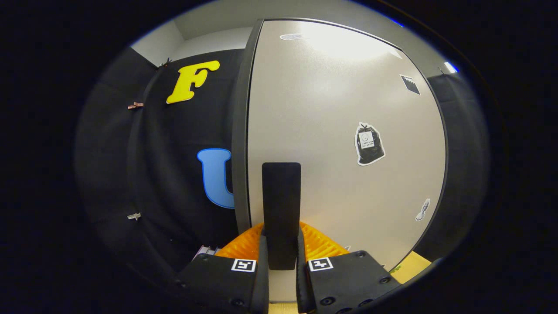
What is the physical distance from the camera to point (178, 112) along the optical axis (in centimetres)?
49.3

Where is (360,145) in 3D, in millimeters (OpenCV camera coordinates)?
(78, -20, 128)

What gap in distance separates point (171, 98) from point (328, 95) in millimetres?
744

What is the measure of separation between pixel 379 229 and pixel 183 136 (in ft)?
2.36

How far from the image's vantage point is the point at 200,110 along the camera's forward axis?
513 millimetres

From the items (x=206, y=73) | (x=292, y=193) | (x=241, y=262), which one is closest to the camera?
(x=241, y=262)

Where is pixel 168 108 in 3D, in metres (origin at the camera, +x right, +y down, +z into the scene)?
(-0.558, -0.300, 0.477)

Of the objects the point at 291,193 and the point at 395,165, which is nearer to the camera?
the point at 291,193

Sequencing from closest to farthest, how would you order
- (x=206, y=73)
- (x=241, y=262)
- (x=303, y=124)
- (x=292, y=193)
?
(x=241, y=262) → (x=292, y=193) → (x=303, y=124) → (x=206, y=73)

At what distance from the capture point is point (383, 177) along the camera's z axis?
128 millimetres

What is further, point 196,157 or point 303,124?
point 196,157

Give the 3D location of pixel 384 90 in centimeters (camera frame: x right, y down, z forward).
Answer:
(12.9, -10.5, 12.3)

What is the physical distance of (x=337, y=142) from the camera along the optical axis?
5.08 inches

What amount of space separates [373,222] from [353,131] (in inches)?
4.95

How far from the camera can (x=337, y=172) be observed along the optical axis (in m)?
0.13

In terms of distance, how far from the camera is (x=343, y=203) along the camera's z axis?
131 millimetres

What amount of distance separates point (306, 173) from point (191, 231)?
755 millimetres

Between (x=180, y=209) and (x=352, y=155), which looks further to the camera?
(x=180, y=209)

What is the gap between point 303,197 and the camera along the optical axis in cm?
13.1

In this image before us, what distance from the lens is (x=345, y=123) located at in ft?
0.42

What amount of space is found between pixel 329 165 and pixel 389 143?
8.1 cm

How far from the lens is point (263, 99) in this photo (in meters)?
0.12

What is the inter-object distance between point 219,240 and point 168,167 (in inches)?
18.84
